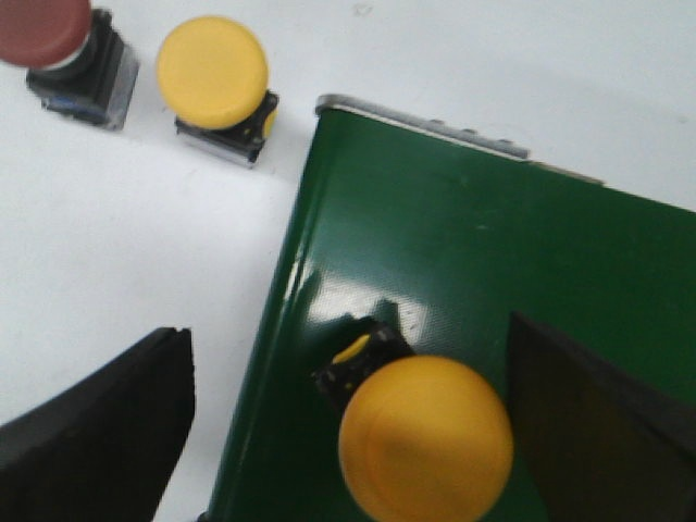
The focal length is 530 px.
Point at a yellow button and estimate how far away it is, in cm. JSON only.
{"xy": [211, 60], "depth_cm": 18.5}
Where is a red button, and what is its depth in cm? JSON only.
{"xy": [41, 32], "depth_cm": 17.9}
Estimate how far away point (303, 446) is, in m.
0.18
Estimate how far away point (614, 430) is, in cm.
7.9
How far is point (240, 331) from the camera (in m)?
0.25
